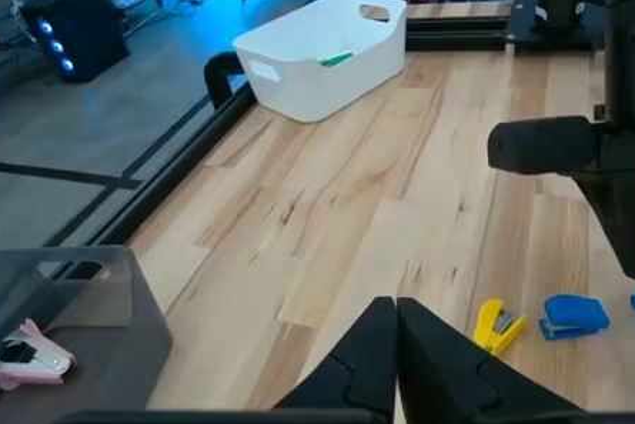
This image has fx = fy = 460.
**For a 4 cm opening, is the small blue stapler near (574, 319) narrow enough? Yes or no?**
Yes

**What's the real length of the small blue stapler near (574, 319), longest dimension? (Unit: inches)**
1.5

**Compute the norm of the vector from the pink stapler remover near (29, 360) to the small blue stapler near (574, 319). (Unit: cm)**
37.3

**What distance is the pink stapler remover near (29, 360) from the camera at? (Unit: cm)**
32.7

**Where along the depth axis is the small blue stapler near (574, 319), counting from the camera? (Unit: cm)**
28.7

